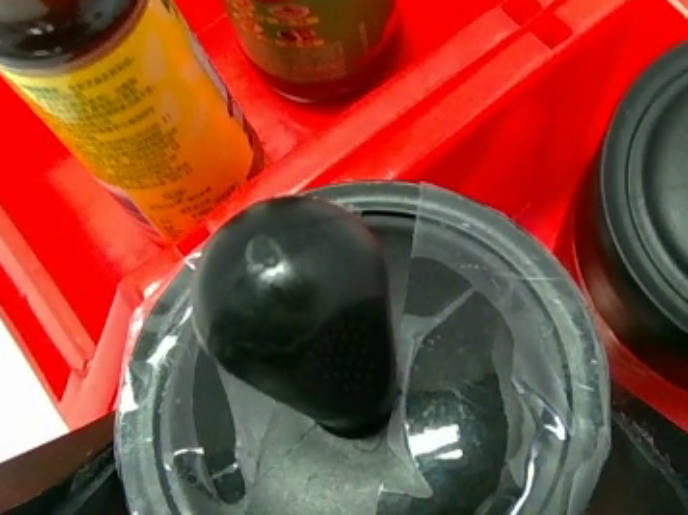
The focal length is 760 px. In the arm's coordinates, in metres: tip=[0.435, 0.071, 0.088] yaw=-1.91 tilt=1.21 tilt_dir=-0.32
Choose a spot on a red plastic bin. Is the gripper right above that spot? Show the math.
Red plastic bin: pixel (64, 267)
Spot straight below the gripper: (398, 383)
Error right in the image ~ -0.098 m
Error up in the image ~ 0.042 m
Image right, in the arm's axes = (cos(yaw), sin(yaw)) = (cos(-1.91), sin(-1.91)) = (-0.333, -0.943)
Image up, in the arm's axes = (-sin(yaw), cos(yaw)) = (0.943, -0.333)
Move = error right * image right + error up * image up = -0.098 * (-0.333, -0.943) + 0.042 * (0.943, -0.333) = (0.072, 0.078) m
Goal = tip + move = (0.435, 0.071) + (0.072, 0.078) = (0.507, 0.149) m
Distance to move = sqrt(0.072**2 + 0.078**2) = 0.106 m
Lined up (within 0.02 m)? 0.106 >= 0.02, so no
